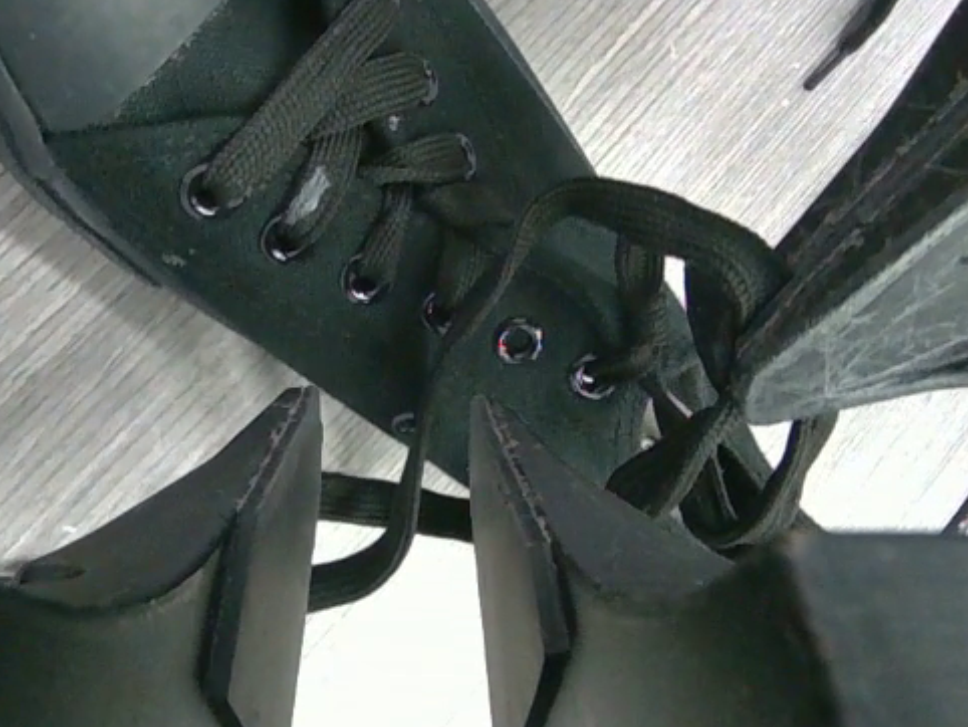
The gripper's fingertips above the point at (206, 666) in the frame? yes
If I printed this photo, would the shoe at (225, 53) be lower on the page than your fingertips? no
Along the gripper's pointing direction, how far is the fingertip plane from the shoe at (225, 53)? 0.034 m
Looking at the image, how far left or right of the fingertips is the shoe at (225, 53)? left by 0.024 m
